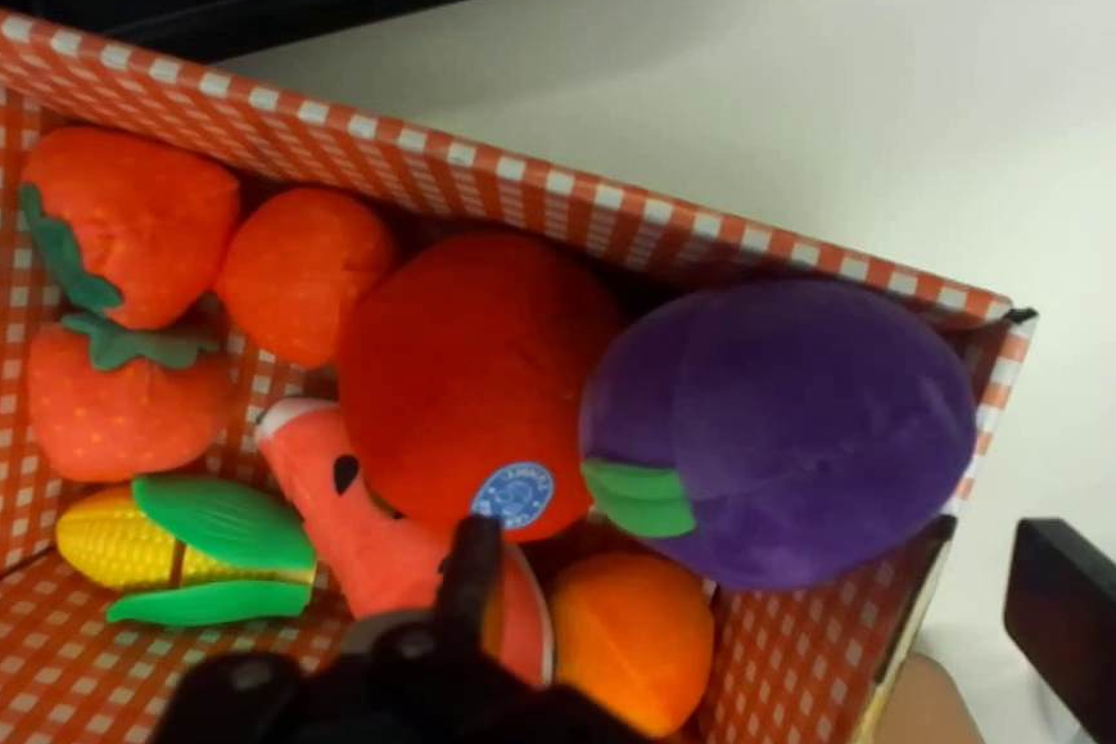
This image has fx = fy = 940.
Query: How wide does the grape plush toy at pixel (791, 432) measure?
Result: 8.1 centimetres
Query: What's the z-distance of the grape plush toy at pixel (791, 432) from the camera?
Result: 17.8 centimetres
